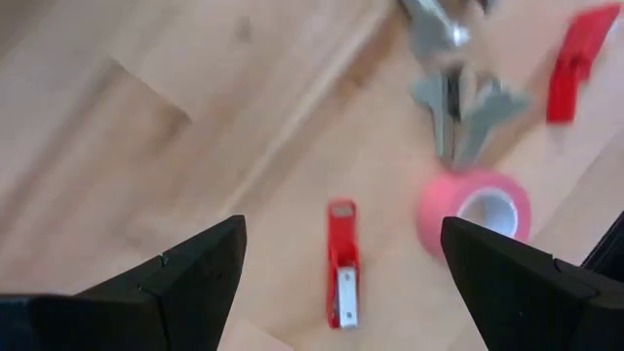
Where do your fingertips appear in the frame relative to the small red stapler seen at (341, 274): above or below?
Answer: Above
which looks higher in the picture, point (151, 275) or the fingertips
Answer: The fingertips
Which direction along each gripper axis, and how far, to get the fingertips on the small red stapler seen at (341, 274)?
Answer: 0.5 centimetres to the right, then 5.7 centimetres down, then 5.3 centimetres forward
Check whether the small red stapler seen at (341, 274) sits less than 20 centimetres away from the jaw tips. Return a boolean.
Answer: True
